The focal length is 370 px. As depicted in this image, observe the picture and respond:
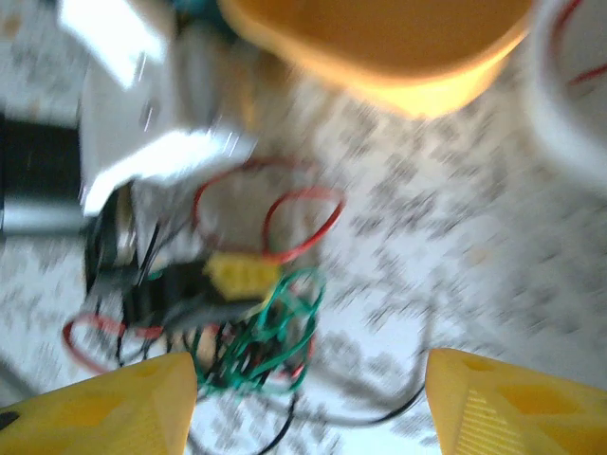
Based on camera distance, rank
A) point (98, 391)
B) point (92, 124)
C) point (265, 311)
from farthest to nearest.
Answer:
point (265, 311) > point (92, 124) > point (98, 391)

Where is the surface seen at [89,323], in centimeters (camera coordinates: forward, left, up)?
(28.8, 17.0, -7.6)

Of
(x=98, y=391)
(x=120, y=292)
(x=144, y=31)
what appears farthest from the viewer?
(x=120, y=292)

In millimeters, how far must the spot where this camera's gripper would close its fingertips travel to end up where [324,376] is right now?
134

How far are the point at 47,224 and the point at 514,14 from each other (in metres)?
0.251

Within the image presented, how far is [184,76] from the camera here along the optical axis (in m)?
0.115

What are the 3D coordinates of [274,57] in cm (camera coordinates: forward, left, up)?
(25.3, 2.2, 11.7)

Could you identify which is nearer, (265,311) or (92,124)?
(92,124)

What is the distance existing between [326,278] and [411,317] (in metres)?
0.053

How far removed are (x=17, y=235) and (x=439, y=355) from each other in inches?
6.62

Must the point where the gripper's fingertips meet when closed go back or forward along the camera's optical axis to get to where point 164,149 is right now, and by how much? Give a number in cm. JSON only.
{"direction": "forward", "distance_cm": 2.8}

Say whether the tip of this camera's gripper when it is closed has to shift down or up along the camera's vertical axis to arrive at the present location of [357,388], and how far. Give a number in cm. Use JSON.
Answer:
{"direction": "down", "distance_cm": 5.6}

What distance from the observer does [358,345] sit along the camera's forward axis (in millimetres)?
211

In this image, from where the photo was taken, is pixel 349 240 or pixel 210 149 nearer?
pixel 210 149

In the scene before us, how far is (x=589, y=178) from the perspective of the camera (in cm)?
17.9

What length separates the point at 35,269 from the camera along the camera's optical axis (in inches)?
12.50

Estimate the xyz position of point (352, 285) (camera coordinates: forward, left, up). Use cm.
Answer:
(21.7, -2.7, -3.4)

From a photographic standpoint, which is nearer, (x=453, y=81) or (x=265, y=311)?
(x=453, y=81)

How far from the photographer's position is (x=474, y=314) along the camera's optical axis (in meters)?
0.192

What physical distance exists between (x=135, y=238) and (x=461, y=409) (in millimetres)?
143

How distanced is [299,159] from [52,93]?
0.854 ft

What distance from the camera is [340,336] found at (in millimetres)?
216

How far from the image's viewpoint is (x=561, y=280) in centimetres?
17.9

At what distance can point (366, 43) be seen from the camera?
0.225m

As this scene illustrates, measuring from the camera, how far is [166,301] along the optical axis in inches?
6.49

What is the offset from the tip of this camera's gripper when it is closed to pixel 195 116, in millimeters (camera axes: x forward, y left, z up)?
(23, 36, 70)

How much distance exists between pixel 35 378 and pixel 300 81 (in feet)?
1.044
